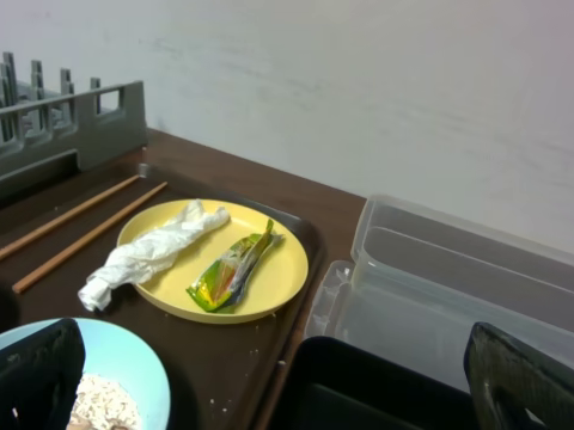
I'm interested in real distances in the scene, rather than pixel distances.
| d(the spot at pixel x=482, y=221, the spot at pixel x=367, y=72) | 276 millimetres |
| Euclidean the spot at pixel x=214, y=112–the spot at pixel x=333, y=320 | 417 millimetres |
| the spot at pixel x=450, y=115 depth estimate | 540 millimetres |
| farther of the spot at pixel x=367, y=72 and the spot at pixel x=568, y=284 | The spot at pixel x=367, y=72 |
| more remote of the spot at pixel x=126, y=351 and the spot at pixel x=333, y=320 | The spot at pixel x=333, y=320 |
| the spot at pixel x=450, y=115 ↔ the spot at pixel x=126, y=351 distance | 495 millimetres |
